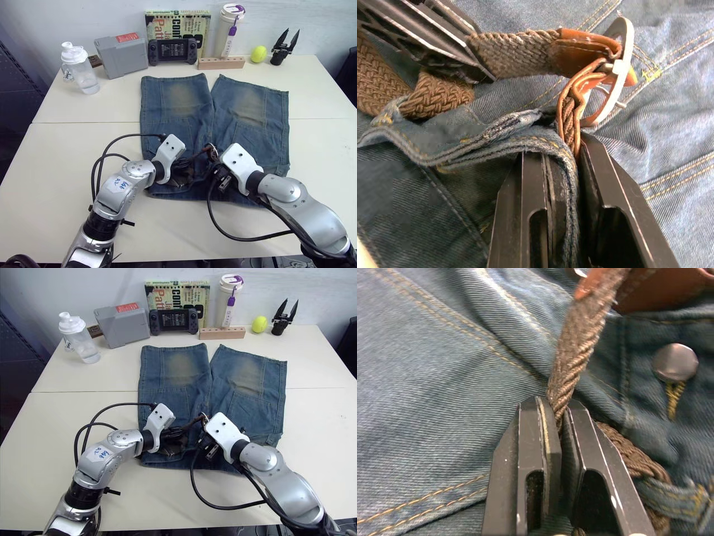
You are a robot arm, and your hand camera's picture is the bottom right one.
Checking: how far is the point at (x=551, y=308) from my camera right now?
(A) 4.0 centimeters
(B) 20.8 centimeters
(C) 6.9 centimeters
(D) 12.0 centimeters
(D) 12.0 centimeters
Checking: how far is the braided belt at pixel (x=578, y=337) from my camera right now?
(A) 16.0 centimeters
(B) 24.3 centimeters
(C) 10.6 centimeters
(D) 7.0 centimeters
(D) 7.0 centimeters
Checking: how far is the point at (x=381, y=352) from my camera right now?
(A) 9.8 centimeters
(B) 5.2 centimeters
(A) 9.8 centimeters
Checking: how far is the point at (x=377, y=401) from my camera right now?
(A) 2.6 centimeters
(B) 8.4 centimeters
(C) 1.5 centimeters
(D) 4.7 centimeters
(B) 8.4 centimeters
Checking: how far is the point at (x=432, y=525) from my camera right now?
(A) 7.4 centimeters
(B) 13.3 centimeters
(A) 7.4 centimeters
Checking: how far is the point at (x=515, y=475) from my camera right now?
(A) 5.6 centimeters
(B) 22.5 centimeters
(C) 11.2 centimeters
(A) 5.6 centimeters
